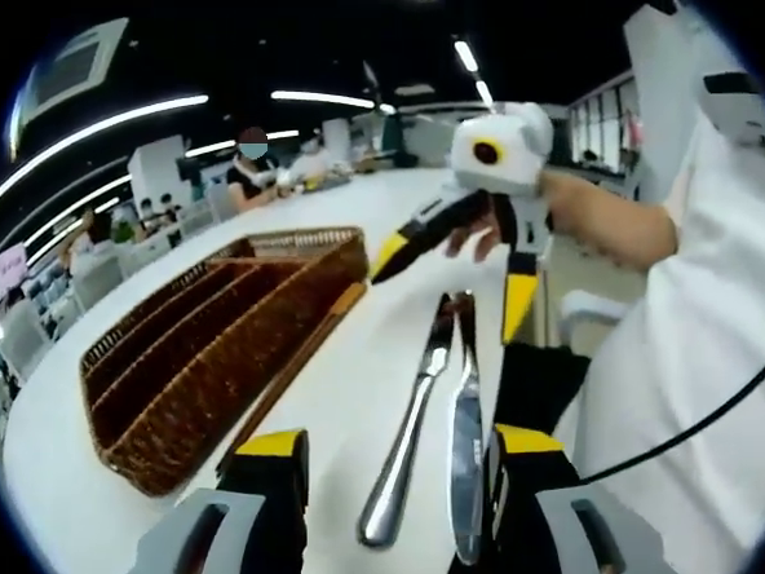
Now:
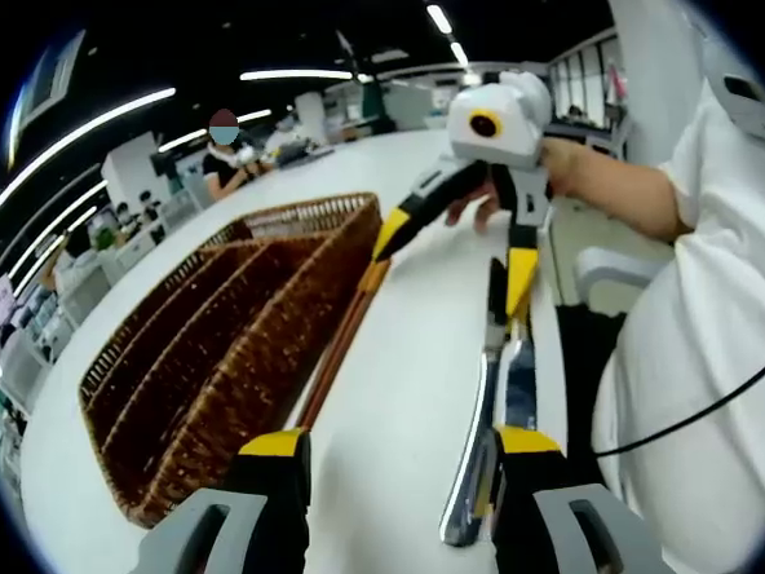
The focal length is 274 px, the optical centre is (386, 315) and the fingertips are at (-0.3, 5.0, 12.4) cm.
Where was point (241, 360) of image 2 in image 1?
[214, 353]
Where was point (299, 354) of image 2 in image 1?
[266, 359]
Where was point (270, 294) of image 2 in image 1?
[250, 306]
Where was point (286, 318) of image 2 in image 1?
[257, 327]
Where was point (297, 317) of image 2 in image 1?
[269, 328]
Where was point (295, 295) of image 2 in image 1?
[268, 310]
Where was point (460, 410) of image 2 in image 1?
[386, 425]
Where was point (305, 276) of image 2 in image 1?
[279, 295]
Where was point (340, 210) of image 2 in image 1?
[331, 241]
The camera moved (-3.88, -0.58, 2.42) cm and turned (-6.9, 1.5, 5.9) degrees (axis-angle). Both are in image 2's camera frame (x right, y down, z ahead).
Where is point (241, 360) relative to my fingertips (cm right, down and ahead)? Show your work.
Same point in image 1: (214, 353)
Lens distortion: too large to triangulate
Depth by eye: about 13.0 cm
Right of the camera: about -7.8 cm
Down from the camera: about 2.4 cm
Offset = (right, down, depth) - fingertips = (-7.8, 2.4, 13.0) - (-0.3, 5.0, 12.4) = (-7.5, -2.6, 0.6) cm
Between the fingers? no
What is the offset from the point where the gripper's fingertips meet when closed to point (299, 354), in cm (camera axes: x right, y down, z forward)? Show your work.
Same point in image 1: (266, 359)
Lens distortion: too large to triangulate
Depth by eye: about 17.4 cm
Right of the camera: about -5.8 cm
Down from the camera: about 2.6 cm
Offset = (right, down, depth) - fingertips = (-5.8, 2.6, 17.4) - (-0.3, 5.0, 12.4) = (-5.5, -2.4, 5.0) cm
Between the fingers? no
